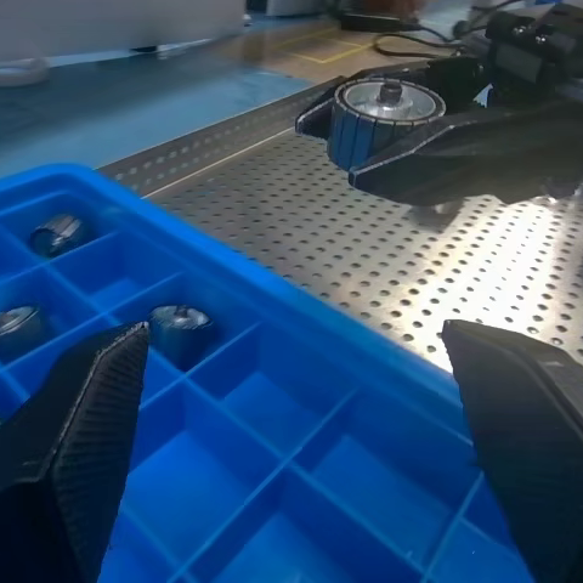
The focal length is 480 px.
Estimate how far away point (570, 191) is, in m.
0.17
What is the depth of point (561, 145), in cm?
15.3
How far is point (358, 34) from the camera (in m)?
0.92
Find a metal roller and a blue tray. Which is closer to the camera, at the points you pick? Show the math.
Metal roller: pixel (374, 112), depth ≈ 15.8 cm
Blue tray: pixel (307, 456), depth ≈ 19.2 cm
Compare the depths: 15.8 < 19.2
Answer: metal roller
